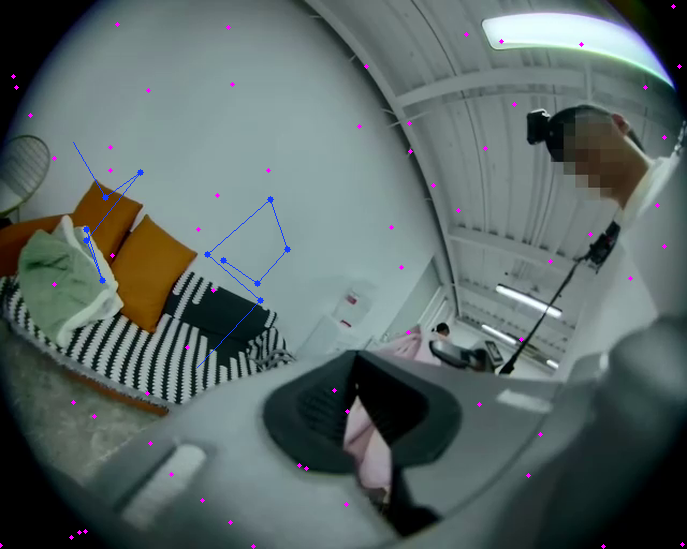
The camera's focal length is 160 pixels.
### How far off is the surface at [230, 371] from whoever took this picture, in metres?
0.82

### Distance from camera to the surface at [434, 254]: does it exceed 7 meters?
no

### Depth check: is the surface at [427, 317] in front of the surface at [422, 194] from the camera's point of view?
no

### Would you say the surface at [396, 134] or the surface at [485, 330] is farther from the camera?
surface at [485, 330]

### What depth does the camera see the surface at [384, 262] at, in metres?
2.14

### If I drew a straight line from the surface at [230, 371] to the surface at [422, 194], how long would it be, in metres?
3.01

